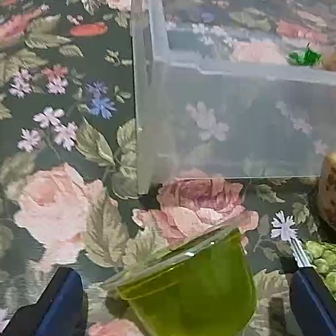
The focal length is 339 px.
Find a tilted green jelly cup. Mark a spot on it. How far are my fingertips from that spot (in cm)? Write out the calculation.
Where the fingertips would meet: pixel (187, 272), depth ≈ 13.1 cm
Tilted green jelly cup: pixel (193, 296), depth ≈ 10.7 cm
Ahead = object depth - fingertip depth = 10.7 - 13.1 = -2.4 cm
Right of the fingertips ≈ 0.2 cm
Down from the fingertips ≈ 0.2 cm
Distance = √(ahead² + right² + down²) = √((-2.4)² + 0.2² + 0.2²) = 2.4 cm
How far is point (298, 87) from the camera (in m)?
0.113
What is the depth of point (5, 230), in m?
0.132
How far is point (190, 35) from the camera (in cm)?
23.6
